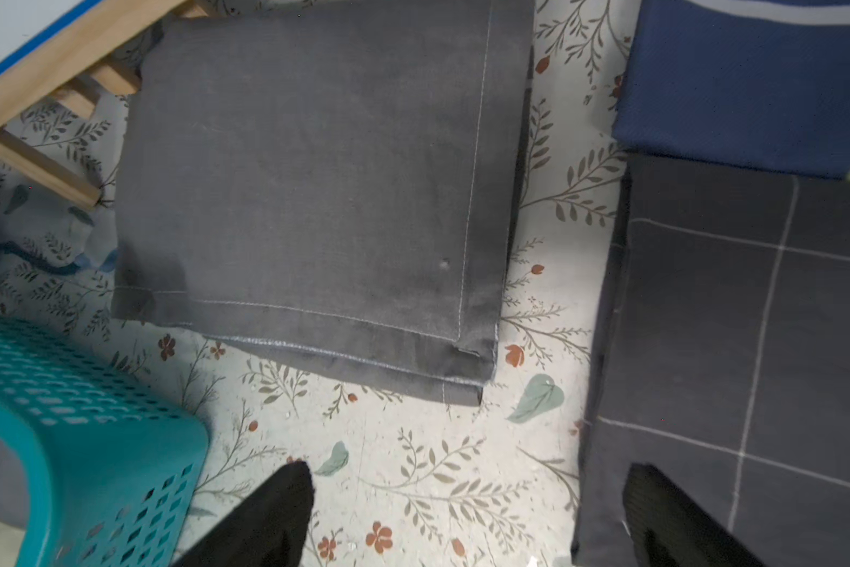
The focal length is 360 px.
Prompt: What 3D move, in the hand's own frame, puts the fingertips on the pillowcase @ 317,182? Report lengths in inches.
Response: left: 3.2 in, up: 1.8 in, forward: 4.8 in

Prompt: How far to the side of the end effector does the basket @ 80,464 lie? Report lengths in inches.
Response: left: 7.0 in

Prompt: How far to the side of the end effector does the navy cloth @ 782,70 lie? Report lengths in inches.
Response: right: 5.5 in

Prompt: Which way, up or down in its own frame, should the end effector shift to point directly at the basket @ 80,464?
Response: down

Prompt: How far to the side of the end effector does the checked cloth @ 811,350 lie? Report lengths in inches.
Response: right: 5.6 in

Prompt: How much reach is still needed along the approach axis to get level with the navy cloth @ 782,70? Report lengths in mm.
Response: 125 mm

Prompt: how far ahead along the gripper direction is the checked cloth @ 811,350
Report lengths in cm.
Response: 6.3 cm

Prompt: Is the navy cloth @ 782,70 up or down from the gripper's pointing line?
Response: up

